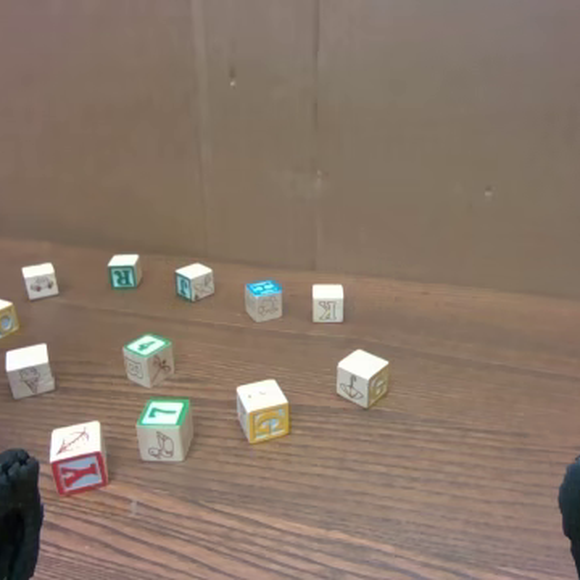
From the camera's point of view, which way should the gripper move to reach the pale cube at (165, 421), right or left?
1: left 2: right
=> 1
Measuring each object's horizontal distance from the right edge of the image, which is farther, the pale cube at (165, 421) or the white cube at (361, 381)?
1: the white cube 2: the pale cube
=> 2
